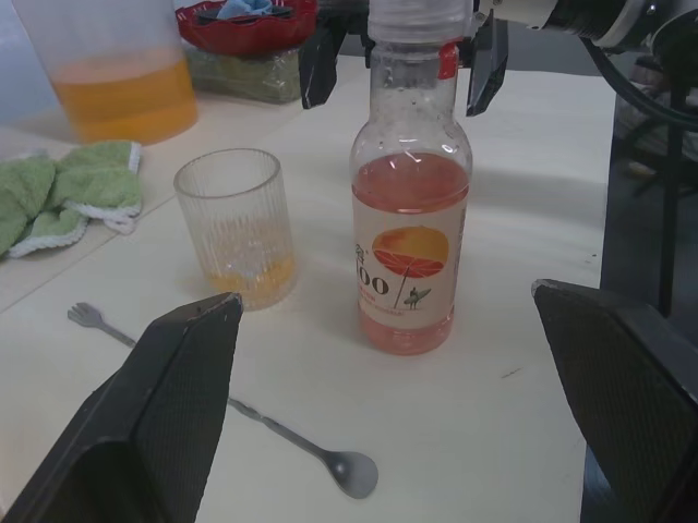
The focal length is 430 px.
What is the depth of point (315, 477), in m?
0.211
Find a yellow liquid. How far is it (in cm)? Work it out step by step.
Pixel: (156, 104)
Edges: (65, 109), (192, 90)
Size in the image = √((192 - 65)² + (109 - 90)²) = 128 px
Physical size ≈ 14.8 cm
Distance = focal length × physical size / size in the image = 430 × 14.8 / 128 = 49.7 cm
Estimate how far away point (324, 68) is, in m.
0.227
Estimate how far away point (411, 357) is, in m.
0.263
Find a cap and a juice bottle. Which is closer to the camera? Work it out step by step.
Cap: at (396, 21), depth ≈ 16.4 cm
Juice bottle: at (410, 153), depth ≈ 19.4 cm
Comparison: 16.4 < 19.4
Answer: cap
